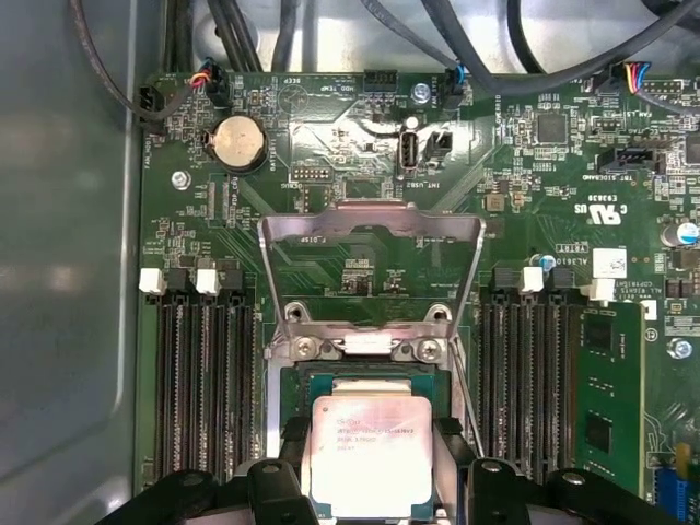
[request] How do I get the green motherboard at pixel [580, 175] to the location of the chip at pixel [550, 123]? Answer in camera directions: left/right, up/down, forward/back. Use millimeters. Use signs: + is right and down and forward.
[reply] [-11, -21, 1]
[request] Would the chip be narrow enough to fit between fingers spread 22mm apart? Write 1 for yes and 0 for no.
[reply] 1
